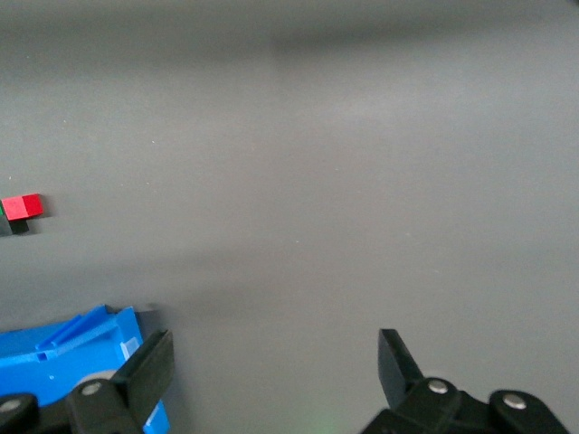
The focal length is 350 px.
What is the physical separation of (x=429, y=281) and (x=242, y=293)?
335mm

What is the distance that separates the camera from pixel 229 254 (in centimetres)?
61.0

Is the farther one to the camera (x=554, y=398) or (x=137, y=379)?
(x=554, y=398)

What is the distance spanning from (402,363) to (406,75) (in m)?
0.54

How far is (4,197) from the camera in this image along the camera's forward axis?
1.908ft

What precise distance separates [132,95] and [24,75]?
0.587ft

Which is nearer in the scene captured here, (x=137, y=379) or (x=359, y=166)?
(x=137, y=379)

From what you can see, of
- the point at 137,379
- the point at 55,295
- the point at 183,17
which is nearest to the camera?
the point at 137,379

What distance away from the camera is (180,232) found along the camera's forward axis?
0.60 m

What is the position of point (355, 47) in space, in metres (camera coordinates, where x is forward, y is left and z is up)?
(0.550, -0.100, 0.270)

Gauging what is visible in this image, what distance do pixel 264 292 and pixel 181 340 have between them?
0.18m

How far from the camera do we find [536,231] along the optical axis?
0.60m

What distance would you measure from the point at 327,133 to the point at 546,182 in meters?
0.38

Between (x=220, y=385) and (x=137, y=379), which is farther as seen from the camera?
(x=220, y=385)

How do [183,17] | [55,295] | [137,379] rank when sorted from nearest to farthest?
[137,379]
[183,17]
[55,295]

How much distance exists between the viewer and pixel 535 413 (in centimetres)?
9.0

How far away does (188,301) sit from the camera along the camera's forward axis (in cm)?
62.5

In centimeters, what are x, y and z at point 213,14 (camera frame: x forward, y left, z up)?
(53.8, 12.2, 31.6)

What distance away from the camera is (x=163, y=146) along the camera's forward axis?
0.57 m

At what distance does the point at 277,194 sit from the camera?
596mm

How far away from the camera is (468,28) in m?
0.54

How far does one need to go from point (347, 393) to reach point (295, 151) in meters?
0.46

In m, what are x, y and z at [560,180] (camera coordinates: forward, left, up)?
(0.586, -0.454, 0.064)
